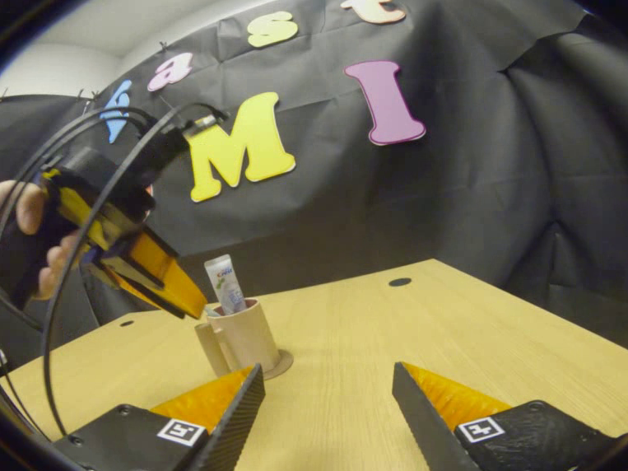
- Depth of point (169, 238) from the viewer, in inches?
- Approximately 31.9in.
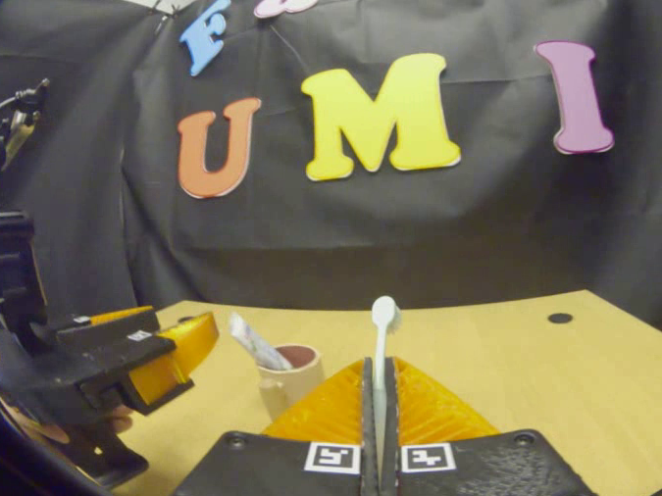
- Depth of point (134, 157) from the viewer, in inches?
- Approximately 38.0in.
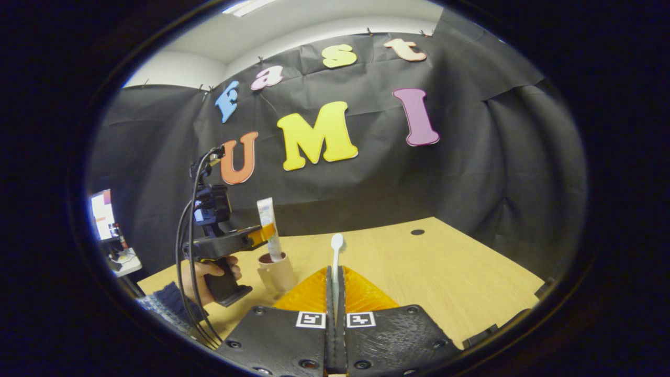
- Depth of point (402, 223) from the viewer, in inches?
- Approximately 28.5in.
